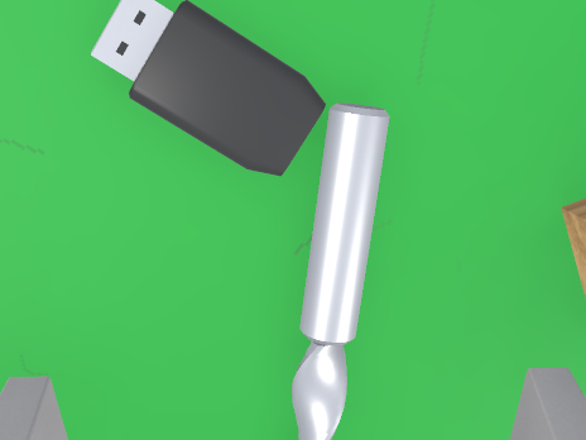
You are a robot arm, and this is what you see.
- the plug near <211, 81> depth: 0.132 metres
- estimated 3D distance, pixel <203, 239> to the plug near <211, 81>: 0.032 metres
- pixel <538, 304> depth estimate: 0.156 metres
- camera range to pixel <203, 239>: 0.147 metres
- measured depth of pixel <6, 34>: 0.134 metres
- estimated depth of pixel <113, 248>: 0.145 metres
